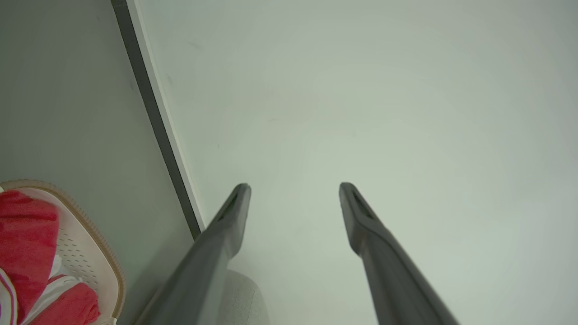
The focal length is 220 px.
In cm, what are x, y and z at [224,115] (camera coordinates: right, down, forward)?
(-18.8, -16.5, 63.4)

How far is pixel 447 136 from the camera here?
1.984ft

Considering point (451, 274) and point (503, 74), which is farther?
point (451, 274)

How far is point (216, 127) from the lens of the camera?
655mm

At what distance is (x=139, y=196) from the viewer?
0.62 m

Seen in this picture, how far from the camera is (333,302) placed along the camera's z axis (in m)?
1.03

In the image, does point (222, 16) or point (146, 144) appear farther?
point (146, 144)

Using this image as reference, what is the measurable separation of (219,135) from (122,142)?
0.818 feet

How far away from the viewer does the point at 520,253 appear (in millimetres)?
790

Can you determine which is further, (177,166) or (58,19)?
(177,166)

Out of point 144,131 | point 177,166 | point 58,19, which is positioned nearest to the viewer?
point 58,19

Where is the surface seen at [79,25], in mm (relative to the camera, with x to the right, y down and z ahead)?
(-451, -318, 438)

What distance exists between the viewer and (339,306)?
1044mm

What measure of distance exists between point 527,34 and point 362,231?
0.74 metres

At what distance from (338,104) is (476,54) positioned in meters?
0.34

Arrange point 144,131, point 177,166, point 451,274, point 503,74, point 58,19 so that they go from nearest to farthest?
1. point 58,19
2. point 503,74
3. point 144,131
4. point 177,166
5. point 451,274

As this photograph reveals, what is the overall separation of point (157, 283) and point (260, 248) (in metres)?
0.37

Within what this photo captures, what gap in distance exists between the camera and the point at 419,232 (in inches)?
30.81

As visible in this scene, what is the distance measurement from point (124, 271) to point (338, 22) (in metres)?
0.83

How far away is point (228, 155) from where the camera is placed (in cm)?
69.7

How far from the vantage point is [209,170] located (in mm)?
731

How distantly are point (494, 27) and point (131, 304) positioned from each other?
1144 millimetres

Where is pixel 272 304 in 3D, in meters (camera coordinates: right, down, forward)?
(-0.082, 0.654, 1.075)
